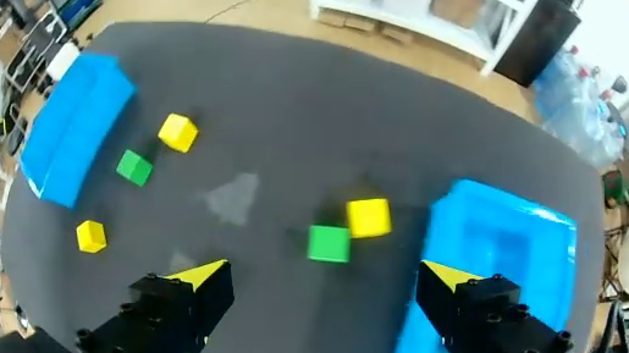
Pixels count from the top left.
**Question:** Grasp planning: width of the green cube @ (x=330, y=241), in millimeters? A rough figure will do. Return JSON.
**Answer:** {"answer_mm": 34}

**Question:** Please estimate how far the green cube @ (x=330, y=241) lies from the yellow cube @ (x=177, y=133). Give it in millimeters. A rough figure will do. Return JSON.
**Answer:** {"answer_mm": 202}

**Question:** What's the z-distance of the yellow cube @ (x=177, y=133) from the camera, in millimeters? A rough figure will do. Return JSON.
**Answer:** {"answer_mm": 247}

